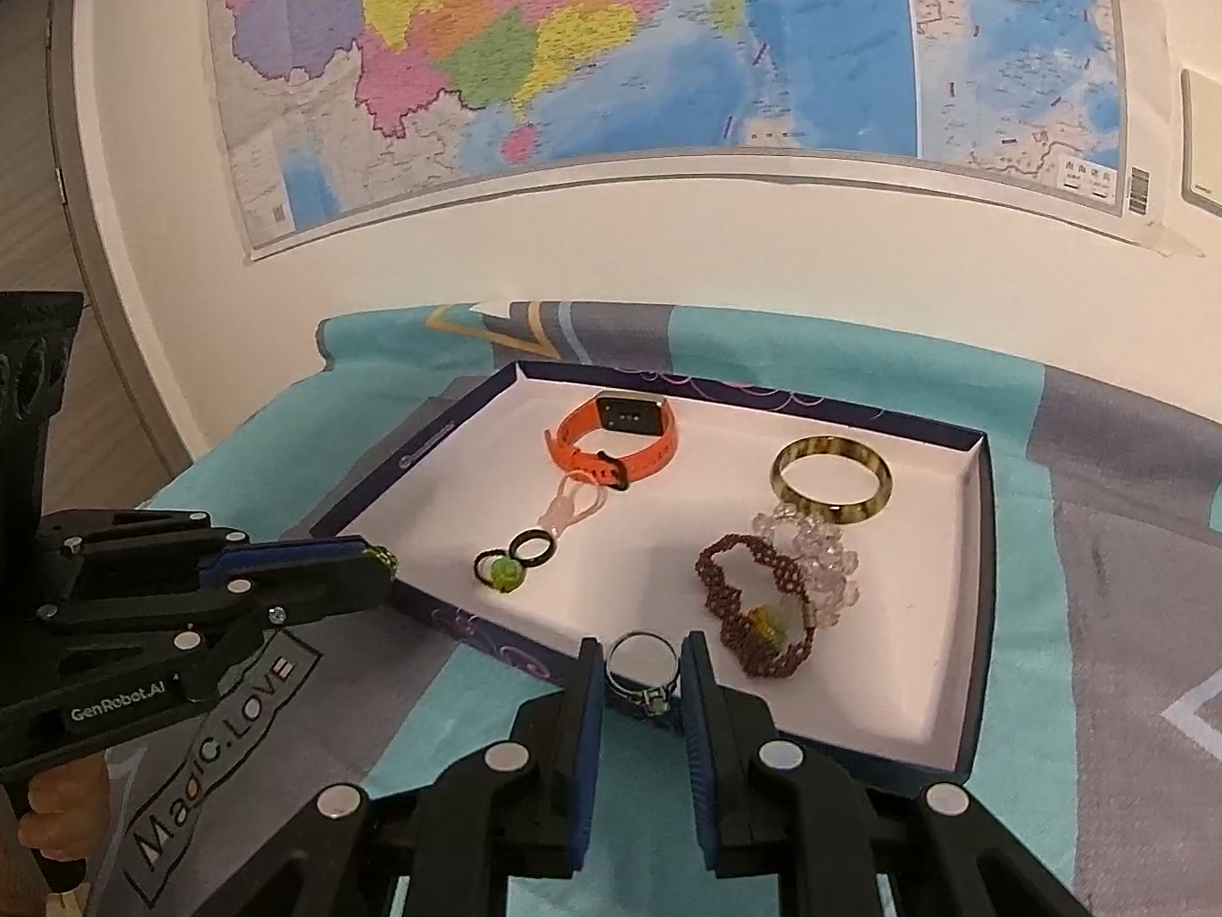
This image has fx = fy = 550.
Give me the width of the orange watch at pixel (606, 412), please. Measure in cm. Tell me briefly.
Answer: 6.9 centimeters
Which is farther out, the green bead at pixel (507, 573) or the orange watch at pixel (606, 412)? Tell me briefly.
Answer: I'd go with the orange watch.
